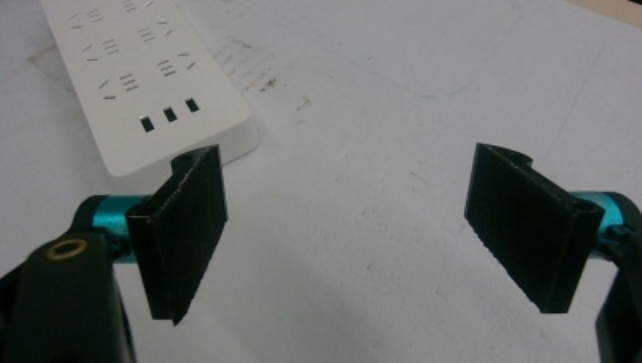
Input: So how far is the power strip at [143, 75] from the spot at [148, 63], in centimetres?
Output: ~1.2 centimetres.
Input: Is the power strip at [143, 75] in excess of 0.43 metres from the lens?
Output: No.
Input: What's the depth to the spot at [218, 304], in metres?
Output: ~0.177 metres.
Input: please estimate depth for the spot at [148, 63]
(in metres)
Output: ~0.231 metres.
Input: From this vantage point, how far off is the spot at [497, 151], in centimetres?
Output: ~9.7 centimetres.
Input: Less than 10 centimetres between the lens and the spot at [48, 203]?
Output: No.
